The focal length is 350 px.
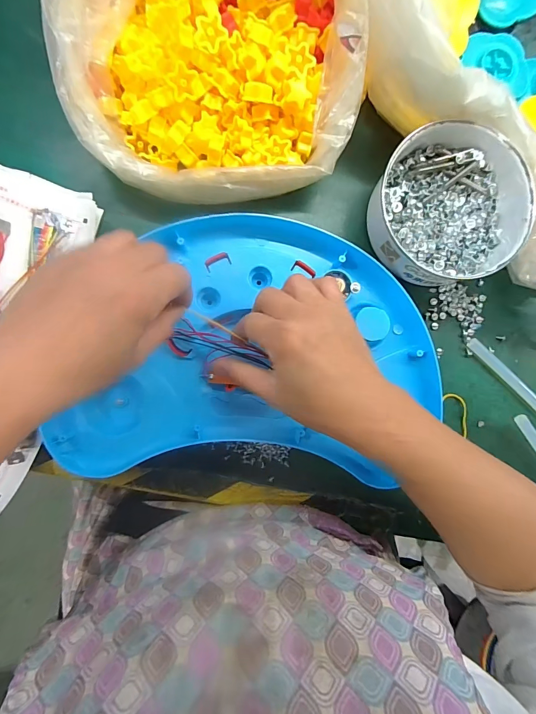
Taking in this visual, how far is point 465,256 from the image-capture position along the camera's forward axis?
0.34 metres

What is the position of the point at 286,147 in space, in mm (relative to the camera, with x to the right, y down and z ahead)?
(17, -186, 305)

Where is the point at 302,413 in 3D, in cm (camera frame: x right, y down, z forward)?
(2.3, 3.7, 23.0)

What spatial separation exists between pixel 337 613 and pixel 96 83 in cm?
41.3

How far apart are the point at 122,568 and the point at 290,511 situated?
14.8 cm

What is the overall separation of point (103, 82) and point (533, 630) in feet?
1.65

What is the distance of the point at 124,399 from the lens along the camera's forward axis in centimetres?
30.8

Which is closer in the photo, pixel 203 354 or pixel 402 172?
pixel 203 354

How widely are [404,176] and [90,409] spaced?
0.37 metres

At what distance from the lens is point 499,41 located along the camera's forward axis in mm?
343

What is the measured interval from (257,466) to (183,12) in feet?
1.30

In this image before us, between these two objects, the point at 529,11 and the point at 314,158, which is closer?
the point at 314,158

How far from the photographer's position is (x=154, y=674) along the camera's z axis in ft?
0.54

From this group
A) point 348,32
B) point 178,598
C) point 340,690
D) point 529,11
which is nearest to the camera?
point 340,690

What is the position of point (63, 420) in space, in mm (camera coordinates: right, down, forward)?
(-170, 53, 287)

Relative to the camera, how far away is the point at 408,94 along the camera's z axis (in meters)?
0.29

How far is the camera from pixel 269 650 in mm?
180

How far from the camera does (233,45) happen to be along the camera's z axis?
27.9cm

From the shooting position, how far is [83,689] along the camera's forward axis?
168 millimetres

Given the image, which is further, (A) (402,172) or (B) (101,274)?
(A) (402,172)

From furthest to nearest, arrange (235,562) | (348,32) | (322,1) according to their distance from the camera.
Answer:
(322,1), (348,32), (235,562)

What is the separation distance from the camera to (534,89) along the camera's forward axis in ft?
1.18

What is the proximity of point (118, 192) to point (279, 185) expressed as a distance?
16.5 cm
